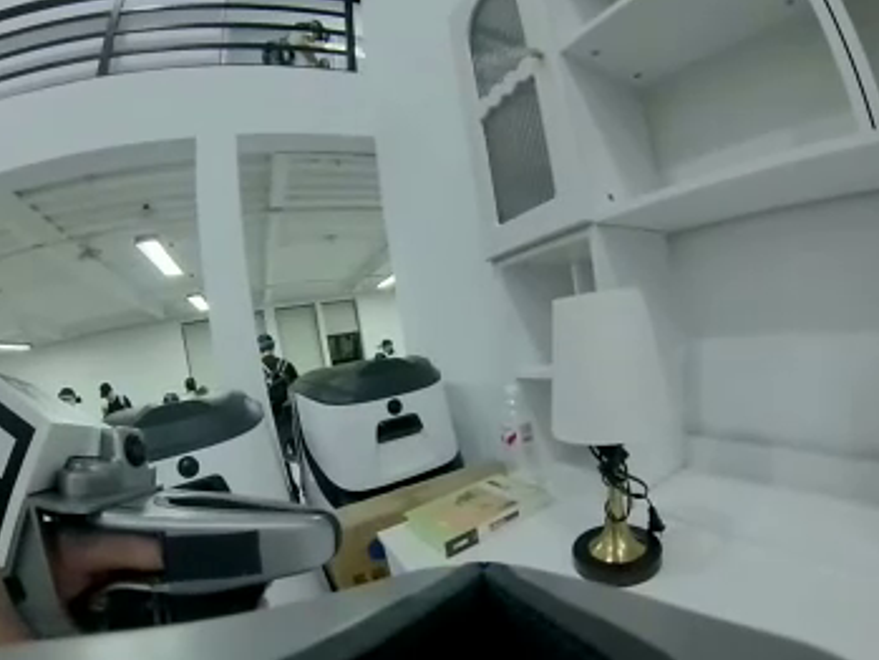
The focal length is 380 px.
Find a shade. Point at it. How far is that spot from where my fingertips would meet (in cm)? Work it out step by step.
Where the fingertips would meet: pixel (457, 559), depth ≈ 10.7 cm
Shade: pixel (613, 396), depth ≈ 41.3 cm
Forward = object depth - fingertip depth = 41.3 - 10.7 = 30.6 cm
Right of the fingertips ≈ 15.5 cm
Down from the fingertips ≈ -3.5 cm
Distance = √(forward² + right² + down²) = √(30.6² + 15.5² + (-3.5)²) = 34.5 cm
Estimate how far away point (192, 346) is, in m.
3.661
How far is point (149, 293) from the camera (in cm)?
322.5
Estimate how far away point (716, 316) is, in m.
0.674
